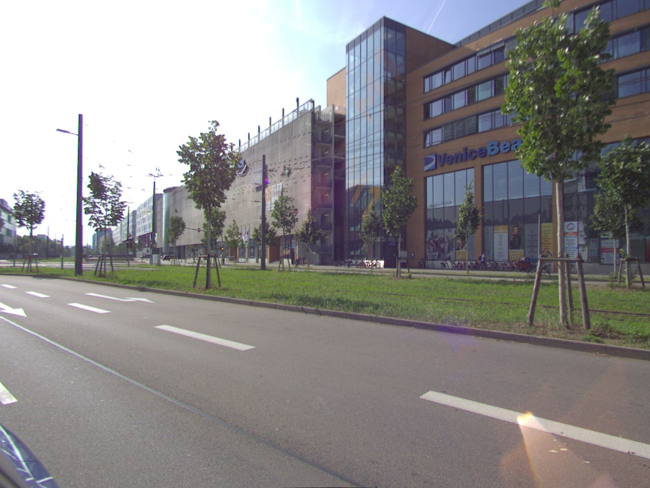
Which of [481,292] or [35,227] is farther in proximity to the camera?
[35,227]

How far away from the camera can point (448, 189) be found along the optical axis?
50.3 m

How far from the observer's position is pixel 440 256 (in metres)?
45.2

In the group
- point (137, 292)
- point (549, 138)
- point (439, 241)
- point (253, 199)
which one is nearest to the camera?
point (549, 138)

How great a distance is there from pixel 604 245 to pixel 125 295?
115 feet

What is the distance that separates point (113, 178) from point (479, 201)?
3284cm

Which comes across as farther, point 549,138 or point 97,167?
point 97,167

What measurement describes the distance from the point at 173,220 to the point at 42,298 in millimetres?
34924

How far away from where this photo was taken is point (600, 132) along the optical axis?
6620 millimetres

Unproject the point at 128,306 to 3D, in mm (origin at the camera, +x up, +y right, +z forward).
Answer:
(-1704, -5537, 11551)

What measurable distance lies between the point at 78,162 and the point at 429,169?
3446 centimetres

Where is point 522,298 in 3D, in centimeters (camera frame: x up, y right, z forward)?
(-181, 673, 1364)

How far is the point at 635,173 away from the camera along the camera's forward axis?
1566cm

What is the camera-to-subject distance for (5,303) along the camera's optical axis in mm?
12796

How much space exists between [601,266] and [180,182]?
33352 millimetres

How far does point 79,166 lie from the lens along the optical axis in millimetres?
24858

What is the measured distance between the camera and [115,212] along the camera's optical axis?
23.1 meters

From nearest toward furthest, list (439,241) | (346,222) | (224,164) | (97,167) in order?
1. (224,164)
2. (97,167)
3. (439,241)
4. (346,222)

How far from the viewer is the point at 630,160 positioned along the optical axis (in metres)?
16.3

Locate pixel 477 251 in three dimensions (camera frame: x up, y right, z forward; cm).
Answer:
(-70, 1554, 4093)

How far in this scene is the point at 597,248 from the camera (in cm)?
3306

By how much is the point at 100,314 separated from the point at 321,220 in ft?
173

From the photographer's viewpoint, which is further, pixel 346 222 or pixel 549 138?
pixel 346 222
